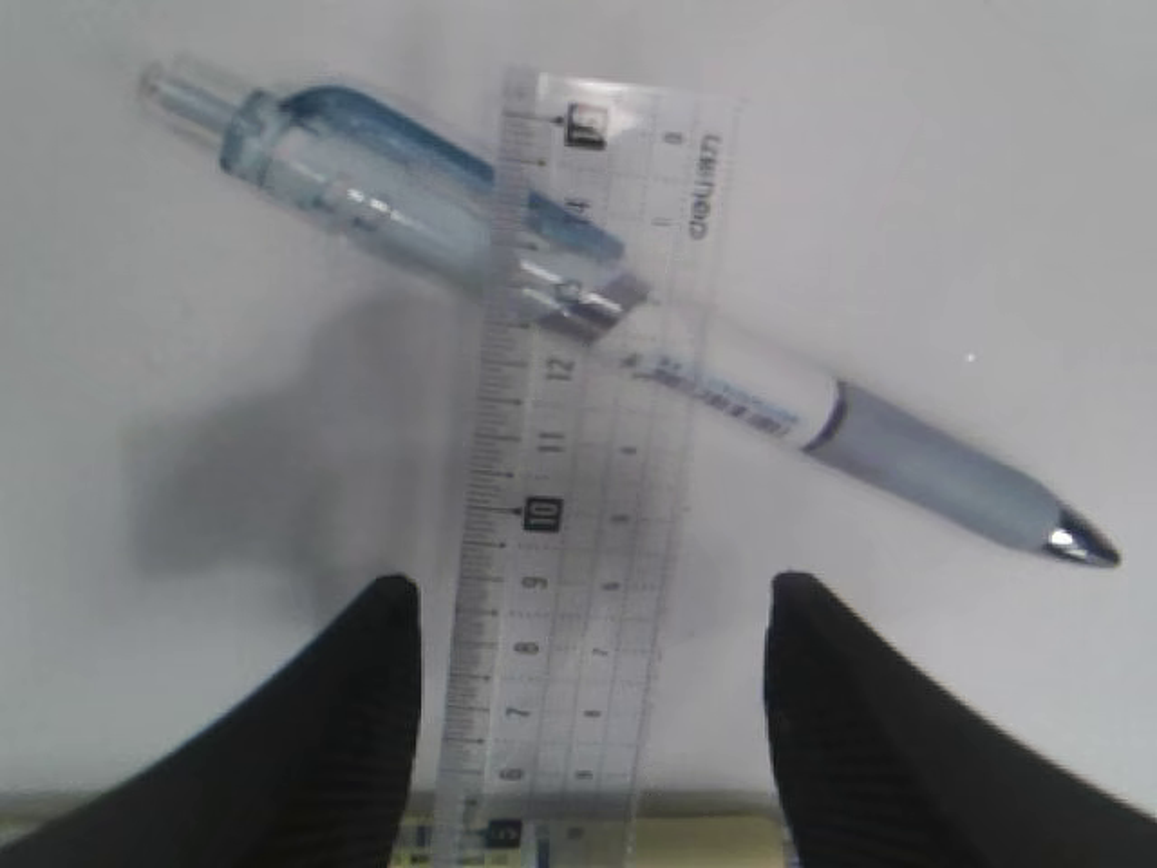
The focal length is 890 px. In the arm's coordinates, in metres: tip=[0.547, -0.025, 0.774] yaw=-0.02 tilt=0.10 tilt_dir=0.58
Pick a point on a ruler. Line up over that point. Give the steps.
Ruler: pixel (588, 471)
Spot straight below the gripper: (589, 598)
Offset right in the picture ≈ 0.000 m
Offset up in the picture ≈ 0.020 m
Picture right, in the arm's axes = (cos(yaw), sin(yaw)) = (cos(-0.02), sin(-0.02)) = (1.000, -0.020)
Picture up, in the arm's axes = (-sin(yaw), cos(yaw)) = (0.020, 1.000)
Move = offset right · picture right + offset up · picture up = 0.000 · (1.000, -0.020) + 0.020 · (0.020, 1.000) = (0.000, 0.020) m
New position = tip + move = (0.547, -0.025) + (0.000, 0.020) = (0.547, -0.005) m
Distance to move = √(0.000² + 0.020²) = 0.02000 m
Already lined up (within 0.02 m)? 0.02000 ≥ 0.02, so no
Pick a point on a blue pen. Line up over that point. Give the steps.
Blue pen: pixel (615, 326)
Spot straight below the gripper: (589, 598)
Offset right in the picture ≈ 0.003 m
Offset up in the picture ≈ 0.041 m
Picture right, in the arm's axes = (cos(yaw), sin(yaw)) = (cos(-0.02), sin(-0.02)) = (1.000, -0.020)
Picture up, in the arm's axes = (-sin(yaw), cos(yaw)) = (0.020, 1.000)
Move = offset right · picture right + offset up · picture up = 0.003 · (1.000, -0.020) + 0.041 · (0.020, 1.000) = (0.004, 0.041) m
New position = tip + move = (0.547, -0.025) + (0.004, 0.041) = (0.551, 0.016) m
Distance to move = √(0.004² + 0.041²) = 0.041 m
Already lined up (within 0.02 m)? 0.041 ≥ 0.02, so no
